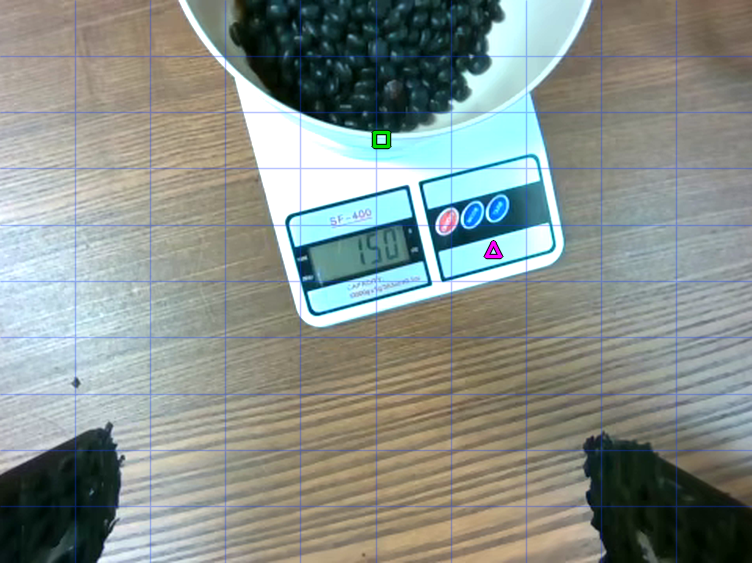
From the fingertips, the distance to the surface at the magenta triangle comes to 8.0 in.
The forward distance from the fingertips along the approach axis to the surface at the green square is 4.9 in.
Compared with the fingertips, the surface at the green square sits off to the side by 0.2 in right.
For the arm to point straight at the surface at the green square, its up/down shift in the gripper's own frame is 1.4 in up.
